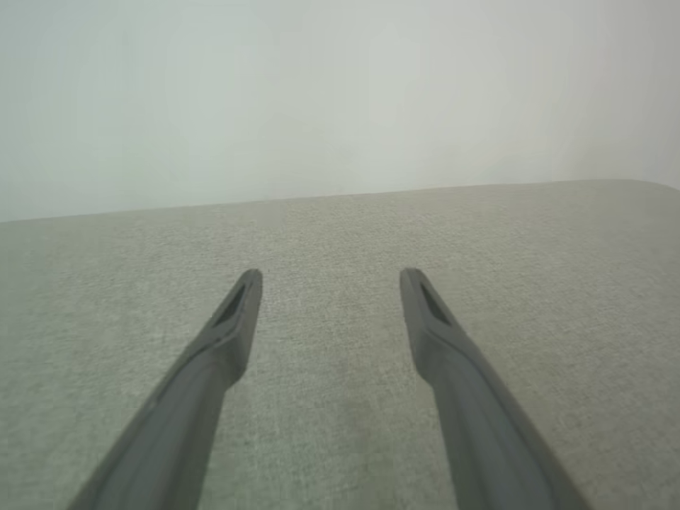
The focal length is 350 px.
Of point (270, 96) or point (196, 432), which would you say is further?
point (270, 96)

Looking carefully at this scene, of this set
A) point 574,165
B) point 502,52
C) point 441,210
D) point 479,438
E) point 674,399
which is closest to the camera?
point 479,438

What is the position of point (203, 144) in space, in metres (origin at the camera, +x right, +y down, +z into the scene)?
(-0.179, -0.145, 0.442)

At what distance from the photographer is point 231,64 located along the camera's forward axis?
411 millimetres

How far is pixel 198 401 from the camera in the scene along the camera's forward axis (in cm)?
6.5

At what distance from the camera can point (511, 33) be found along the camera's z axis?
0.51 meters

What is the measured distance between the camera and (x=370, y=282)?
8.48 inches

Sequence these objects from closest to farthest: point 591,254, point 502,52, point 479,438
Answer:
point 479,438 → point 591,254 → point 502,52

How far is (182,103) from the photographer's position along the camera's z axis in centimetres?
41.2

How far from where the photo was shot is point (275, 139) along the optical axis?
18.52 inches

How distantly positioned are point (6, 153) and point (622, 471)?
0.60m

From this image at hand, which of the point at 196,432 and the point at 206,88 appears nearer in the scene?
the point at 196,432

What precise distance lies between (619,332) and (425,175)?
42.0 cm

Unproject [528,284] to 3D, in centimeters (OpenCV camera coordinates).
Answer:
(12.3, 1.9, 22.7)

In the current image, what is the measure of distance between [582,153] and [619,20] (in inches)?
8.51

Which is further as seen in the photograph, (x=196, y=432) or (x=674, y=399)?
(x=674, y=399)

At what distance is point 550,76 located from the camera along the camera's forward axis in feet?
1.84

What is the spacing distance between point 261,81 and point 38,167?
0.955 ft

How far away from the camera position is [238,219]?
0.29m

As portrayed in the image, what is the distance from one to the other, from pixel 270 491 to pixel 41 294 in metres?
0.18

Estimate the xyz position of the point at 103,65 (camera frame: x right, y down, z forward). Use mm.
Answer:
(-264, -213, 368)

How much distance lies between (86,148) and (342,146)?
0.33m

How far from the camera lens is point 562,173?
26.40 inches
